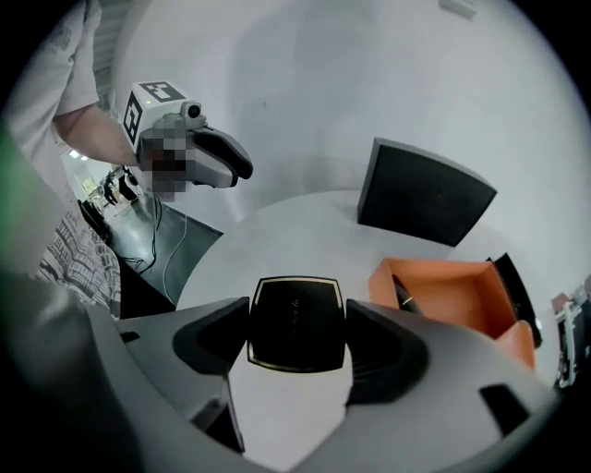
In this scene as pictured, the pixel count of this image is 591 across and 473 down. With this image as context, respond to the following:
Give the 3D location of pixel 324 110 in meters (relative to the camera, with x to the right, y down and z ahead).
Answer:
(0.073, -0.344, 0.304)

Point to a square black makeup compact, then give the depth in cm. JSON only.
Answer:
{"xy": [297, 323], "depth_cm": 9.4}

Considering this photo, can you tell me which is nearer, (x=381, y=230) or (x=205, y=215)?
(x=381, y=230)

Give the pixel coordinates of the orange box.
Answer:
(463, 295)

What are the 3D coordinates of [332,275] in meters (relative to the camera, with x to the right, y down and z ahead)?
(0.050, 0.059, 0.195)

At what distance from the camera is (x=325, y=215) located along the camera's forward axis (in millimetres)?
286

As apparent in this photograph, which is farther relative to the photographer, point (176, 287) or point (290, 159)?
point (176, 287)

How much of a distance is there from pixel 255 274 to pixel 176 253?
152.6 cm

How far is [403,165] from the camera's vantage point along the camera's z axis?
0.526 ft

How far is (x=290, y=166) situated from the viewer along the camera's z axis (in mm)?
477

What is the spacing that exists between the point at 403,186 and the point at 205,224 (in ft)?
5.211

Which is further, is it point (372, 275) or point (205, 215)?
point (205, 215)

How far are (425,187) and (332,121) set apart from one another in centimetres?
30.3

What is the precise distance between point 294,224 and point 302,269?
9.8cm

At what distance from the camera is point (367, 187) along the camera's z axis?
0.213 metres

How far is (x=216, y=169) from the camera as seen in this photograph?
0.116 metres

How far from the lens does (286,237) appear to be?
0.248 meters

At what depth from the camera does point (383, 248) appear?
0.222 m

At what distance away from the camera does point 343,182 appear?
0.432 m
